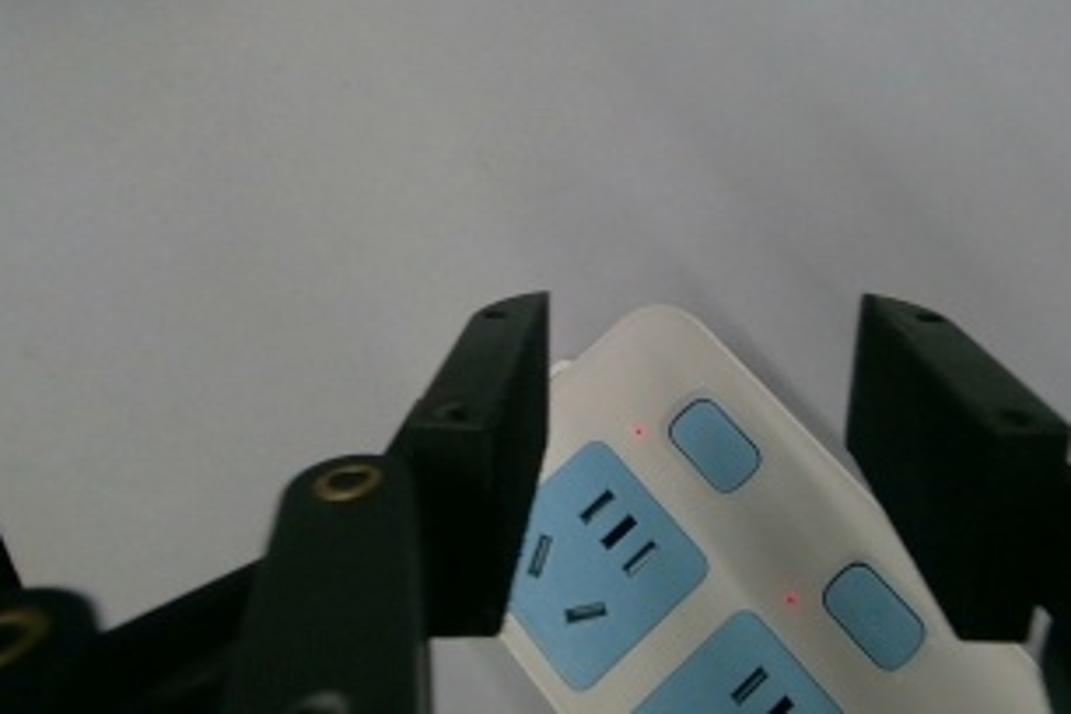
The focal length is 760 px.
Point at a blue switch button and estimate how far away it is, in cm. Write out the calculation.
Pixel: (705, 435)
Edges: (684, 410), (744, 478)
Size in pixels = sqrt((744 - 684)^2 + (478 - 410)^2) = 91 px
Physical size: about 1.8 cm
Depth = focal length * physical size / size in pixels = 760 * 1.8 / 91 = 15.0 cm
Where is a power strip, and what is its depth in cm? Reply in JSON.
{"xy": [722, 593], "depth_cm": 14.2}
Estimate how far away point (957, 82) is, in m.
0.201
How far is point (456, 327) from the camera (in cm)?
19.4
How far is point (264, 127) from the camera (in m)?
0.218
